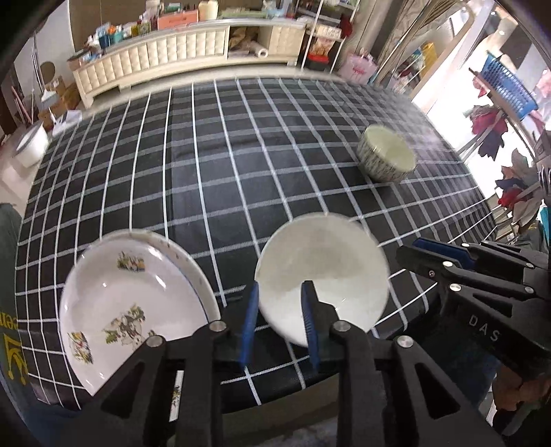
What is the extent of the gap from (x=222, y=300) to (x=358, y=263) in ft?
0.471

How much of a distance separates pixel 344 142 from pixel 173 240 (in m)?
0.327

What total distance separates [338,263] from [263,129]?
25.6cm

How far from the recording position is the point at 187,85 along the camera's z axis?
366 millimetres

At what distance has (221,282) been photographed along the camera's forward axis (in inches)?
8.56

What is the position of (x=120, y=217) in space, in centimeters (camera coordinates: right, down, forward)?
(-21.1, -1.8, 22.3)

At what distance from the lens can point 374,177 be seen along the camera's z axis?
1.022 ft

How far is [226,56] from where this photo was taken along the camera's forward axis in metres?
1.131

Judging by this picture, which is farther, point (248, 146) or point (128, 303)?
point (248, 146)

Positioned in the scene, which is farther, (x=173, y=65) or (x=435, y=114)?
(x=435, y=114)

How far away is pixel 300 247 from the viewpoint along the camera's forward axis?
0.637 feet

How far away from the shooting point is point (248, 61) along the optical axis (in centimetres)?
122.4

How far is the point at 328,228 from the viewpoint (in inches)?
7.53

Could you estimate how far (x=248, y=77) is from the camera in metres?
0.407

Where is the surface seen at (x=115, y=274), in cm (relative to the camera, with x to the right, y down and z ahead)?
(-17.1, 4.6, 16.9)

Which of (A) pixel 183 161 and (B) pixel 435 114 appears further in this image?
(B) pixel 435 114

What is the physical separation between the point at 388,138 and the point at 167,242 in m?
0.384

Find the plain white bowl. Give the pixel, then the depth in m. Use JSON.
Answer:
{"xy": [322, 277], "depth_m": 0.198}
